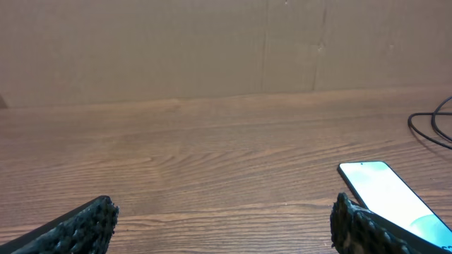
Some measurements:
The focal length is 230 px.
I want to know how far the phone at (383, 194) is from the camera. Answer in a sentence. Measured from the camera, the phone at (383, 194) is 0.302m away.
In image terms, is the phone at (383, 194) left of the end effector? No.
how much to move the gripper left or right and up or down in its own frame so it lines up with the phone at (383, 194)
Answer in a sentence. In gripper coordinates, pointing the fingers straight at the phone at (383, 194) calls for a shift of 0.209m right and 0.141m down.
